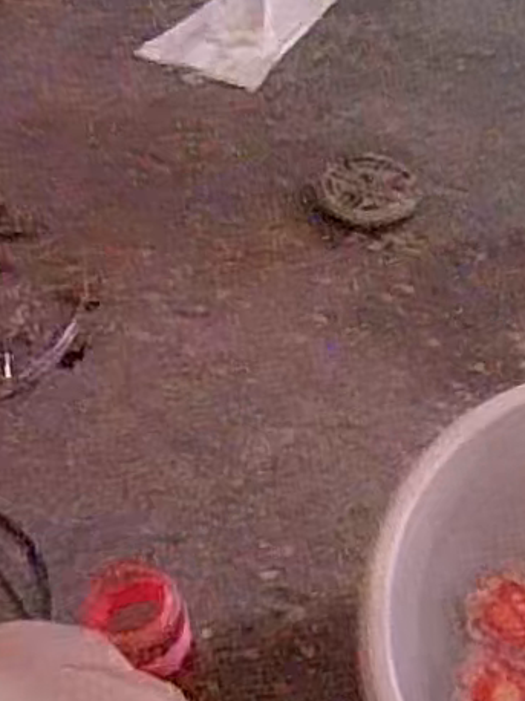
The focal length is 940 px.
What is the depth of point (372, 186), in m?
1.280
